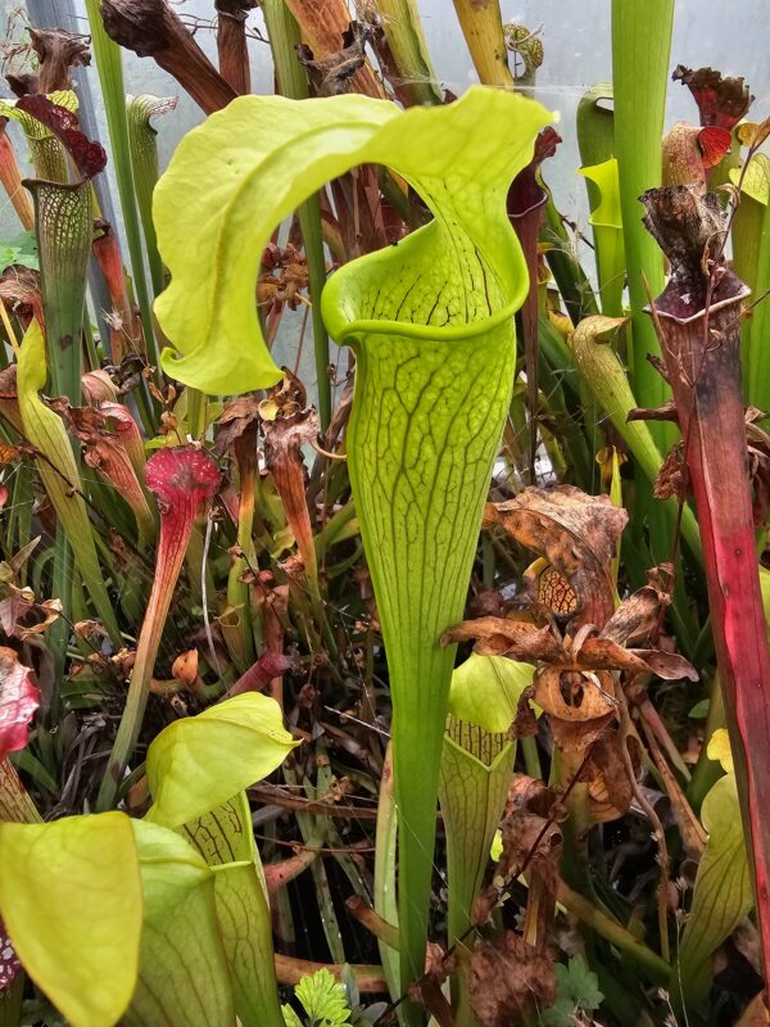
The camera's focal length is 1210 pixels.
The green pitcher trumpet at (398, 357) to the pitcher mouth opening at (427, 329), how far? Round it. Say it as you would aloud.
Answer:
One inch
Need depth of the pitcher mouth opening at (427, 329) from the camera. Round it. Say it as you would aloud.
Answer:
Twenty-one inches
